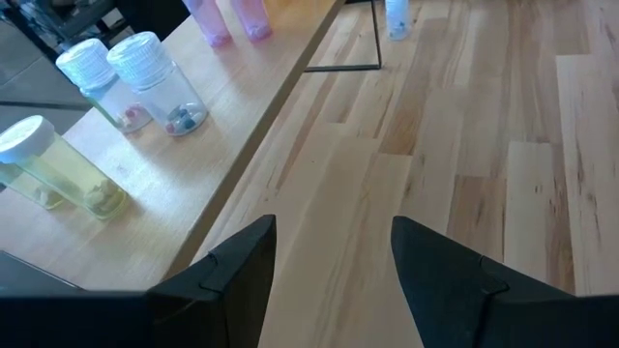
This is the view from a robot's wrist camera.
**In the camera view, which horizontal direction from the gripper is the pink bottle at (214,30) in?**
left

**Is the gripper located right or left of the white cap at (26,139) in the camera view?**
right

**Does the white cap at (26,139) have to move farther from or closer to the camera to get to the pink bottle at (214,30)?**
farther

